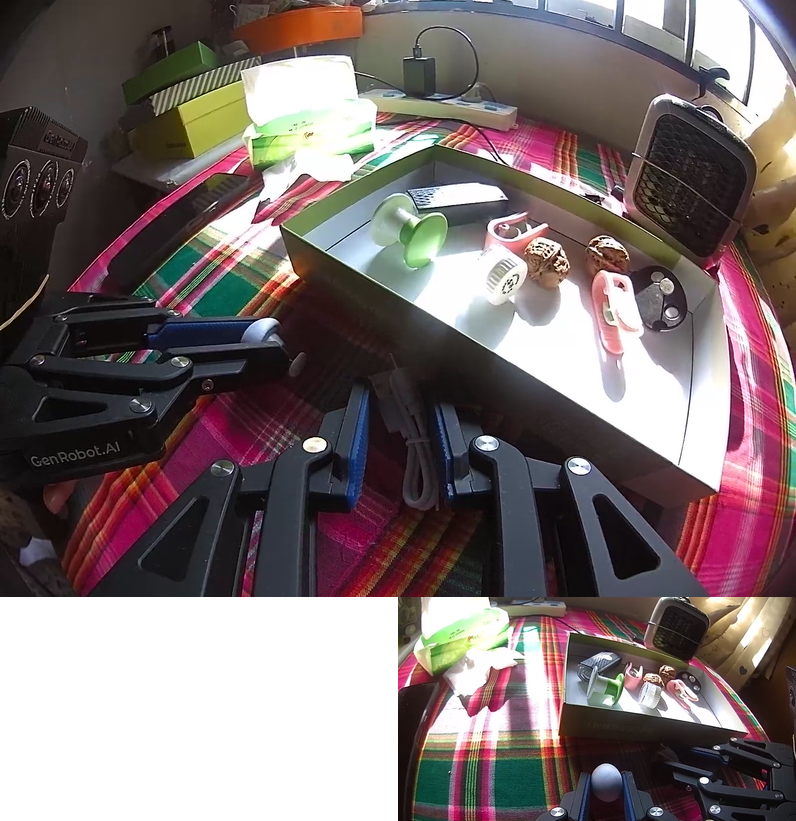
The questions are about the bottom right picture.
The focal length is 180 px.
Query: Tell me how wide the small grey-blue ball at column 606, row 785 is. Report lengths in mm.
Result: About 20 mm
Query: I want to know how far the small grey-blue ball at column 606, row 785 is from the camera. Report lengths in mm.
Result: About 107 mm
